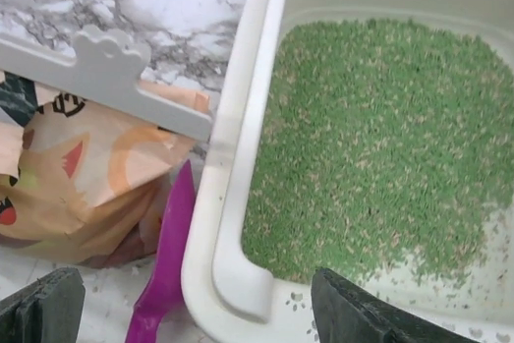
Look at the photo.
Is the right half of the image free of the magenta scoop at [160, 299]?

yes

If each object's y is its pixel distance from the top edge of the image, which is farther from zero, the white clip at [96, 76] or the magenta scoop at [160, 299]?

the magenta scoop

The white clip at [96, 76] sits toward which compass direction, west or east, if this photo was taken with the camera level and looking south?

east

